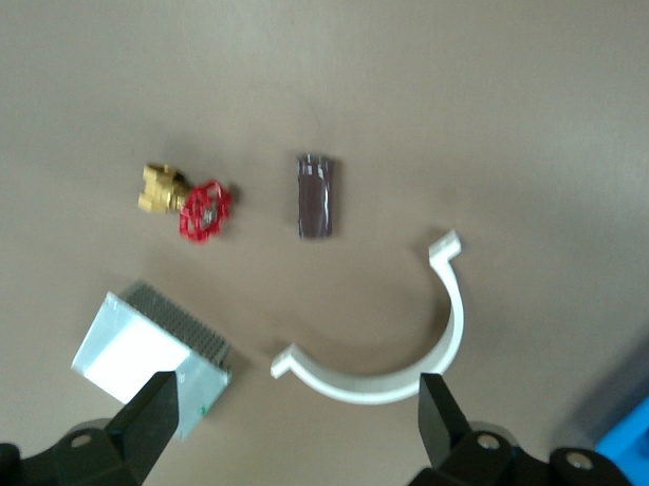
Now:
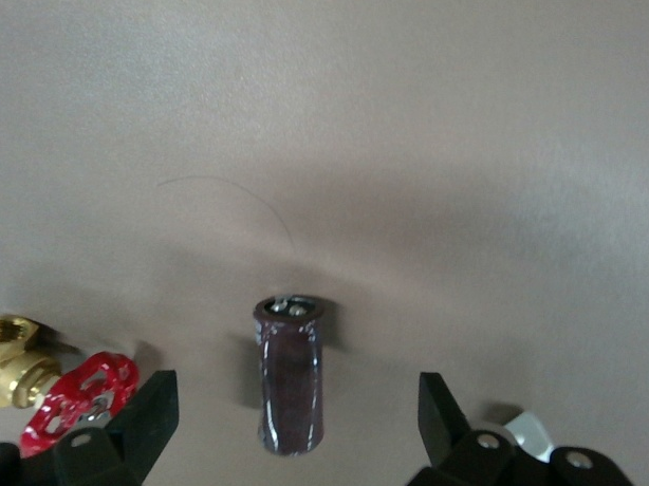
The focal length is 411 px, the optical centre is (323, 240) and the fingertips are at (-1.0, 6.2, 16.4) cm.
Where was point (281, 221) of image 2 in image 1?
[314, 112]
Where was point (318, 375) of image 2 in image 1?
[329, 197]
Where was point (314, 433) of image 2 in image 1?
[326, 228]
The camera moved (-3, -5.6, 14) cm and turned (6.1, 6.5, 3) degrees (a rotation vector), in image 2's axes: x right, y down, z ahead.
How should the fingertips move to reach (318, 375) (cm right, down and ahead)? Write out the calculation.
Same point in image 1: (329, 197)
Lens distortion: small
With the camera's turn undone = (329, 197) rotated by (-6.1, -6.5, -3) degrees = (281, 242)
Parallax in y = 242 − 375 = -133 px
Pixels from centre = 242 − 240 = 2 px
Depth = (focal length × move down − pixels from centre × move ahead) ÷ parallax = (411 × (-5.6) − 2 × 14) ÷ (-133) = (-2301.6 − 28) ÷ (-133) = -2329.6 ÷ (-133) = 17.5 cm
Right of the camera = (x − centre x) × depth ÷ focal length = (318 − 323) × 17.5 ÷ 411 = -0.2 cm
Down from the camera = (y − centre y) × depth ÷ focal length = (375 − 240) × 17.5 ÷ 411 = 5.7 cm
Offset = (right, down, depth) − fingertips = (-0.2, 5.7, 17.5) − (-1.0, 6.2, 16.4) = (0.8, -0.5, 1.1) cm
Between the fingers? maybe
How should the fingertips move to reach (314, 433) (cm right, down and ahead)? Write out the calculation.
Same point in image 1: (326, 228)
Lens distortion: small
With the camera's turn undone = (326, 228) rotated by (-6.1, -6.5, -3) degrees = (280, 273)
Parallax in y = 273 − 433 = -160 px
Pixels from centre = 273 − 240 = 33 px
Depth = (focal length × move down − pixels from centre × move ahead) ÷ parallax = (411 × (-5.6) − 33 × 14) ÷ (-160) = (-2301.6 − 462) ÷ (-160) = -2763.6 ÷ (-160) = 17.3 cm
Right of the camera = (x − centre x) × depth ÷ focal length = (314 − 323) × 17.3 ÷ 411 = -0.4 cm
Down from the camera = (y − centre y) × depth ÷ focal length = (433 − 240) × 17.3 ÷ 411 = 8.1 cm
Offset = (right, down, depth) − fingertips = (-0.4, 8.1, 17.3) − (-1.0, 6.2, 16.4) = (0.6, 1.9, 0.9) cm
Between the fingers? no
